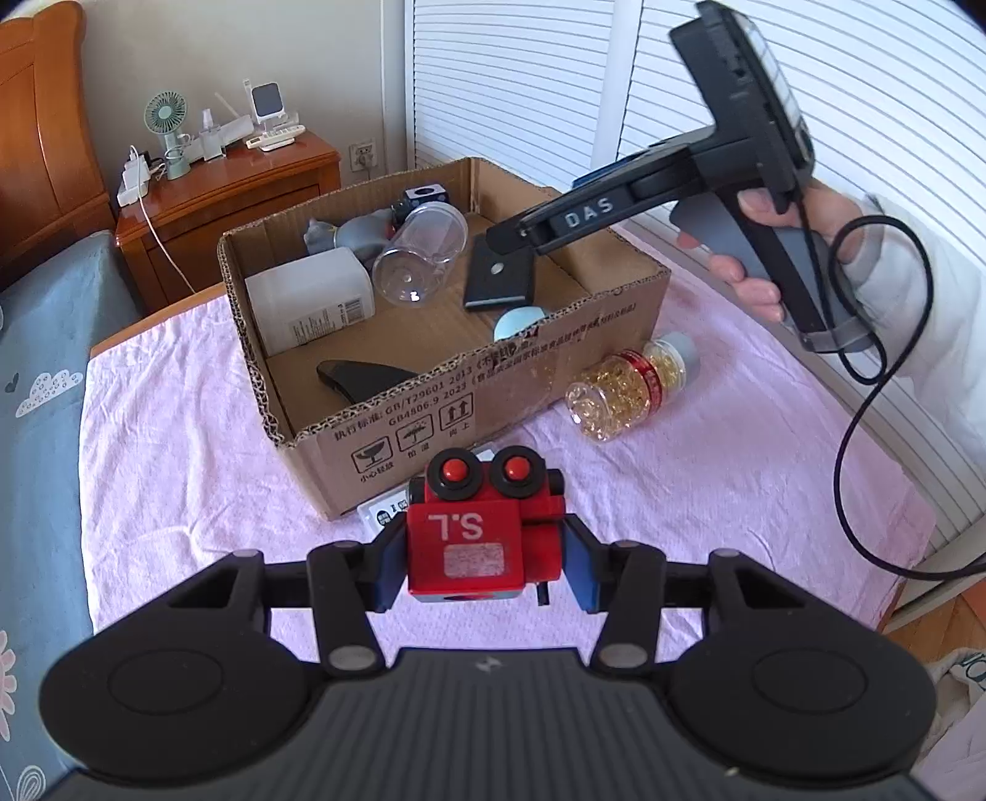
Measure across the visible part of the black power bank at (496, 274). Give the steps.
True size ≈ 5.2 cm
Edge pixels: (467, 271), (534, 278)
Size in the image = √((534 − 467)² + (278 − 271)²) = 67 px
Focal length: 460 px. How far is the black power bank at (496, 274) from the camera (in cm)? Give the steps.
Distance = focal length × true size / size in the image = 460 × 5.2 / 67 = 35.7 cm
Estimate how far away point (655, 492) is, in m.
0.263
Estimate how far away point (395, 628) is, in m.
0.210
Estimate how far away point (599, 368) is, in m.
0.273
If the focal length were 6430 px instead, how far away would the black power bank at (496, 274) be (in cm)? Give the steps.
Distance = focal length × true size / size in the image = 6430 × 5.2 / 67 = 499.0 cm
